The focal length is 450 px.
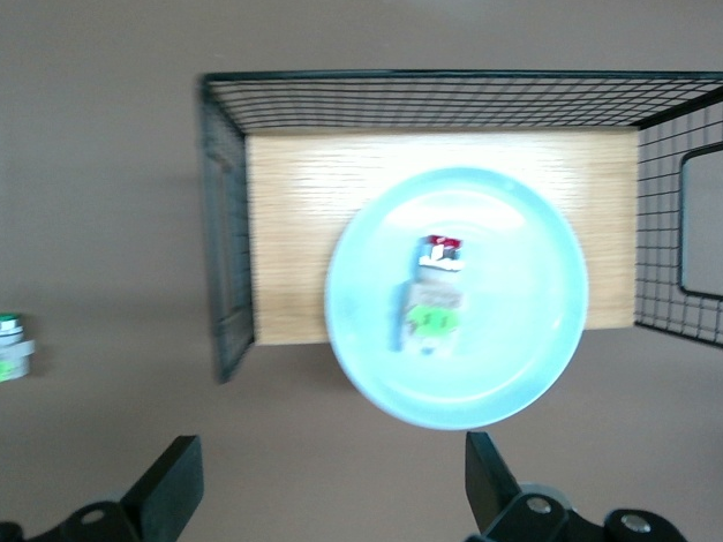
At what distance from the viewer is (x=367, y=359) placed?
32.2 cm

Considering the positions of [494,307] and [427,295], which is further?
[494,307]

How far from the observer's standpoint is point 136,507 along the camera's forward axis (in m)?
0.112

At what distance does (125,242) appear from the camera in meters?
0.461

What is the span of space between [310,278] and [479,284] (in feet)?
0.402

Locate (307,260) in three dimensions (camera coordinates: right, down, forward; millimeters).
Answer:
(-39, -8, 320)

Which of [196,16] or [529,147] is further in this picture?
[196,16]

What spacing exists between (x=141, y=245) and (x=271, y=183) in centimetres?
22.5

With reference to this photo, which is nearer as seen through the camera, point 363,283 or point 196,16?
point 363,283

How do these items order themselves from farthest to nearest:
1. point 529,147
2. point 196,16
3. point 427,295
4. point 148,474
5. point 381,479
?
point 381,479, point 196,16, point 529,147, point 427,295, point 148,474

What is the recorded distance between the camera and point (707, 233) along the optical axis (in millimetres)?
511

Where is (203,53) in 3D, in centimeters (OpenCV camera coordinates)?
(-16.0, -22.0, 45.3)

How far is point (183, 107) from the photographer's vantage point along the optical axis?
0.455 meters

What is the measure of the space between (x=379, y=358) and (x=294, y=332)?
64mm

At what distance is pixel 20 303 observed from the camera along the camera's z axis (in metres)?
0.457

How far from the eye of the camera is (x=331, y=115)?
1.041ft

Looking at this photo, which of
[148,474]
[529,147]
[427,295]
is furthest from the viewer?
[529,147]

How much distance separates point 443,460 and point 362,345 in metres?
0.264

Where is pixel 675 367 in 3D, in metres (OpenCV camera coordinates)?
(0.371, 0.114, 0.520)

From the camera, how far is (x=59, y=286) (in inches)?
18.08

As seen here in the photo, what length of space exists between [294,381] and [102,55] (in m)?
0.385

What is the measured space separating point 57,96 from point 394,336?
1.356 feet

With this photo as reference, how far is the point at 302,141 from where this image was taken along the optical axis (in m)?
0.314
